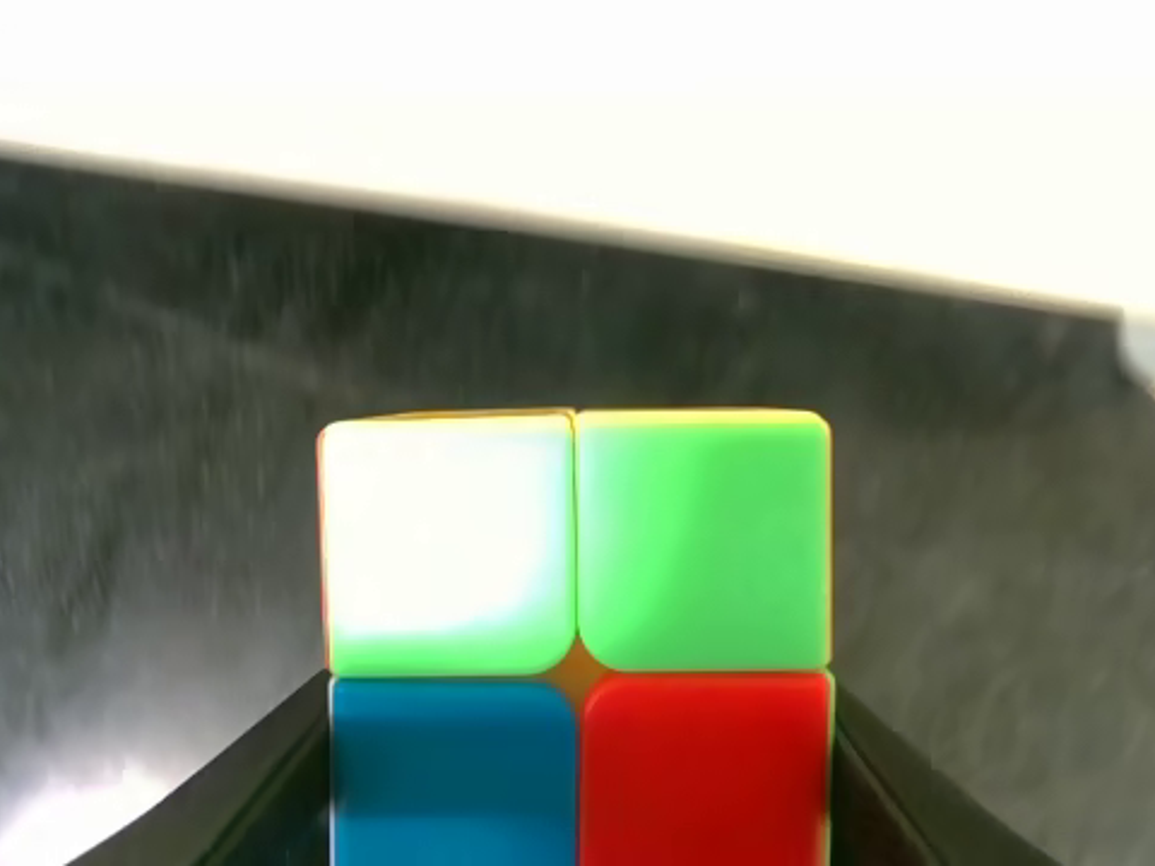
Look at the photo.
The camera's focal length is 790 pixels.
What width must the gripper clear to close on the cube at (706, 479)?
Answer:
0.027 m
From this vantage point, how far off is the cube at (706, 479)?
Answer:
0.085 m
